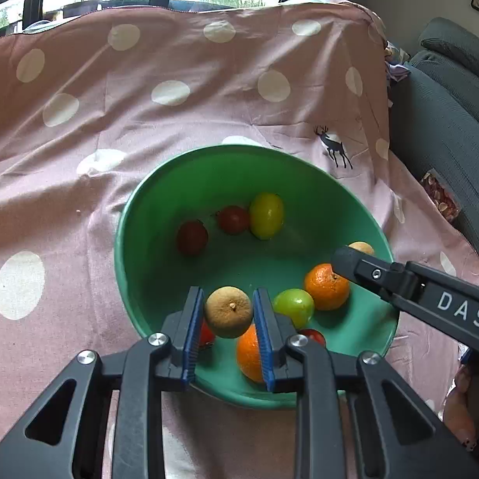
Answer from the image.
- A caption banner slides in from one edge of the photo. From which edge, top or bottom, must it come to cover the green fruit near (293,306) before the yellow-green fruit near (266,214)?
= bottom
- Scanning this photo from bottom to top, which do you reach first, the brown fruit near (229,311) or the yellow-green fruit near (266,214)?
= the brown fruit
